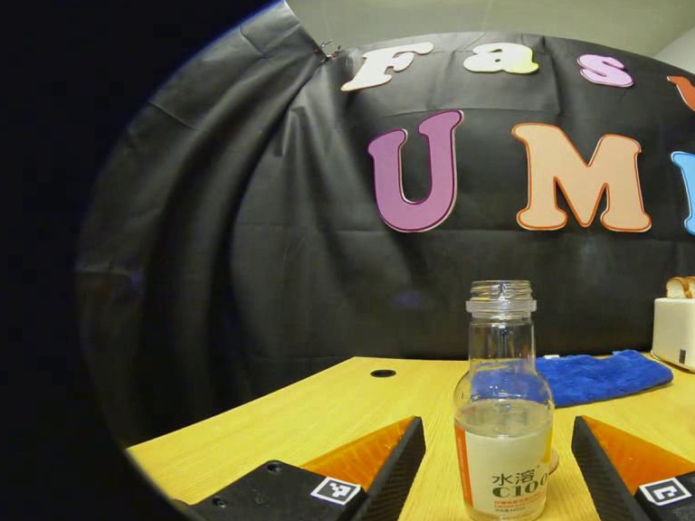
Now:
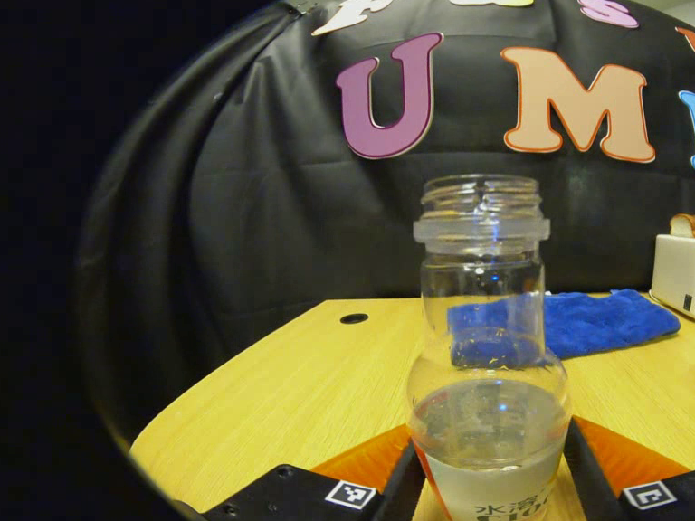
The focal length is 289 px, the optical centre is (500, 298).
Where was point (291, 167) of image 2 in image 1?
[329, 232]
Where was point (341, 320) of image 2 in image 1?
[371, 374]
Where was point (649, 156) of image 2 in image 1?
[644, 225]
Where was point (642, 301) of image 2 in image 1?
[640, 358]
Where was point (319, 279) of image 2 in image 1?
[350, 337]
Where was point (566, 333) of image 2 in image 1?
[570, 386]
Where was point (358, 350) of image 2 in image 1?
[387, 399]
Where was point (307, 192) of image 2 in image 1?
[343, 256]
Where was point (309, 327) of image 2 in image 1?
[340, 377]
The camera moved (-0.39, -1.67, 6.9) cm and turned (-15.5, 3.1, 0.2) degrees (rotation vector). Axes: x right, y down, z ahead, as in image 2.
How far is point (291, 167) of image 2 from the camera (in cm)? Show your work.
In image 1: (329, 232)
Lens distortion: too large to triangulate
Depth by eye: about 43.1 cm
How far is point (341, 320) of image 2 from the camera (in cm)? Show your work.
In image 1: (371, 374)
Lens distortion: too large to triangulate
Depth by eye: about 47.7 cm
